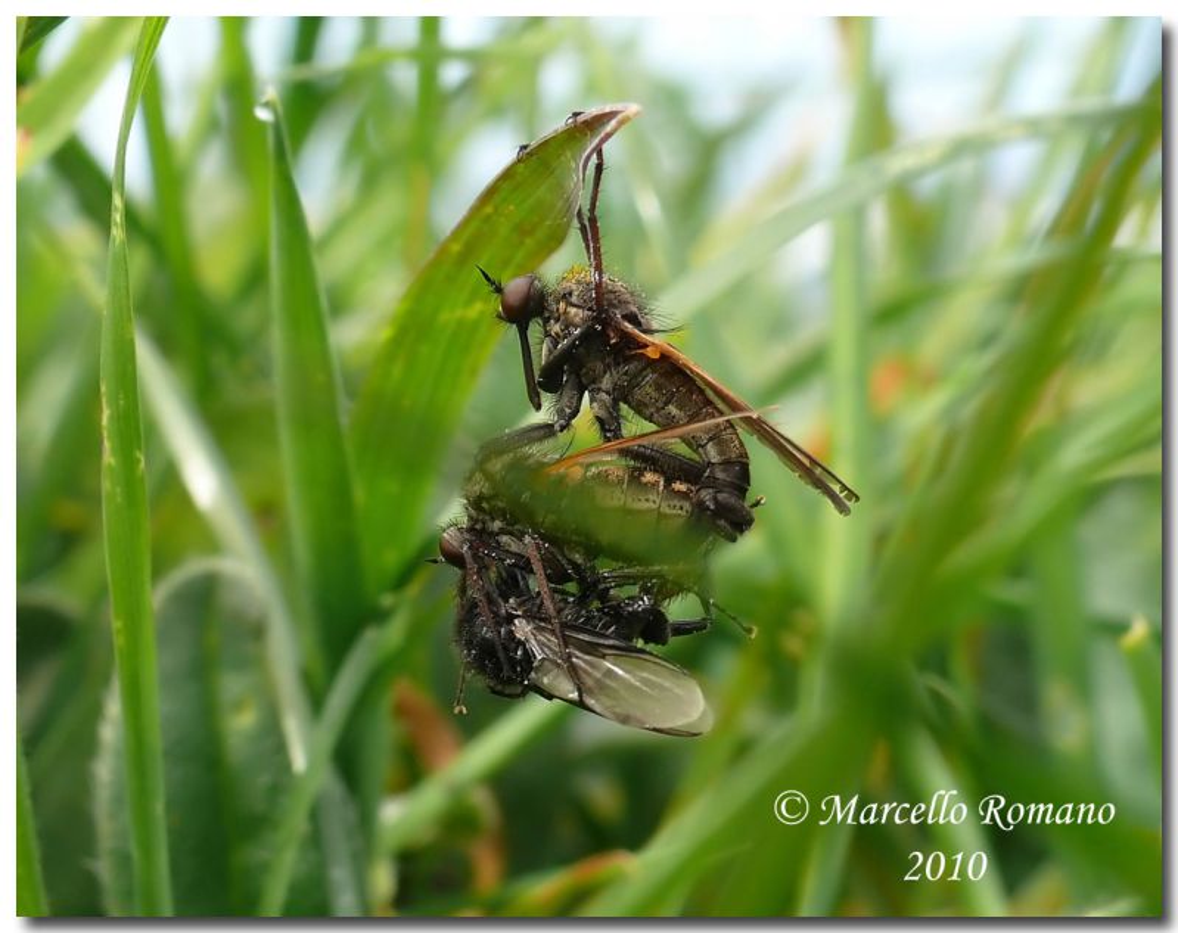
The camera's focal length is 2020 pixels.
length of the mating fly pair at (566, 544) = 2 centimeters
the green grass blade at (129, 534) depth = 7 centimeters
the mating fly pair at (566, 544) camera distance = 7 centimeters
